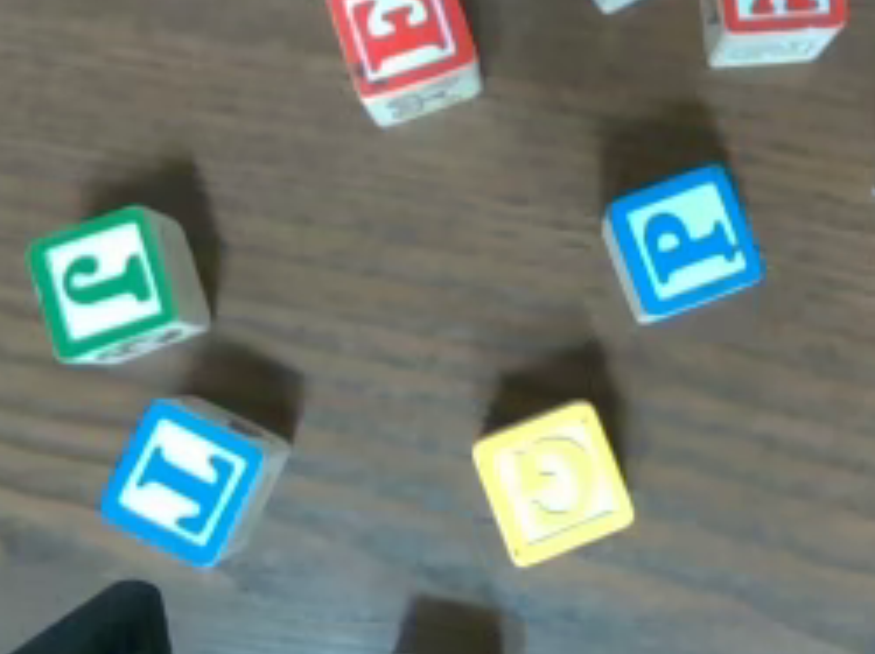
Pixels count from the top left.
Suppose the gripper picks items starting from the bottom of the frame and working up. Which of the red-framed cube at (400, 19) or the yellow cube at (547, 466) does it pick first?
the yellow cube
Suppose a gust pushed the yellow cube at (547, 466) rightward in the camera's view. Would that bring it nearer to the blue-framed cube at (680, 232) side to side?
yes
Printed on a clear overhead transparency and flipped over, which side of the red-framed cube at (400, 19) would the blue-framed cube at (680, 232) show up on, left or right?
left
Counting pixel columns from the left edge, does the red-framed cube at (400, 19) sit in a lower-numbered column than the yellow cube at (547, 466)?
yes
